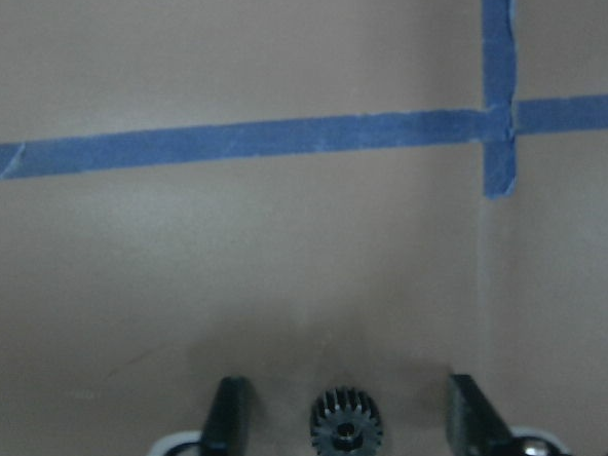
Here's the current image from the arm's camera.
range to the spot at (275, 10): 13 cm
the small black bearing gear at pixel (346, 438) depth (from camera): 15 cm
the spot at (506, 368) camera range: 15 cm
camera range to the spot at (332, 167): 14 cm
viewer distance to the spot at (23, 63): 13 cm
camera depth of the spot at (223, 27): 13 cm
